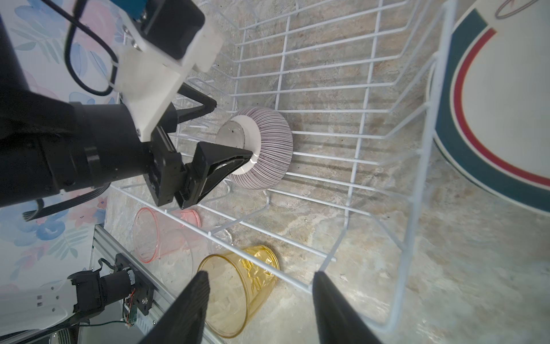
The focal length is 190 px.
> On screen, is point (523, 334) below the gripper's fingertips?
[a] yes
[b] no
a
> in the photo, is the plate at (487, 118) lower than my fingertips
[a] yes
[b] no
b
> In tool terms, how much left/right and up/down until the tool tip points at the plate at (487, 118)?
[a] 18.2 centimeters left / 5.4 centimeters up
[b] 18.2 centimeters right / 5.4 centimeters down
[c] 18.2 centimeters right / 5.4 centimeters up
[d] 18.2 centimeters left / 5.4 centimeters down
c
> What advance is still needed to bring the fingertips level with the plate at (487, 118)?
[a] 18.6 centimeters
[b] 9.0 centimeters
b
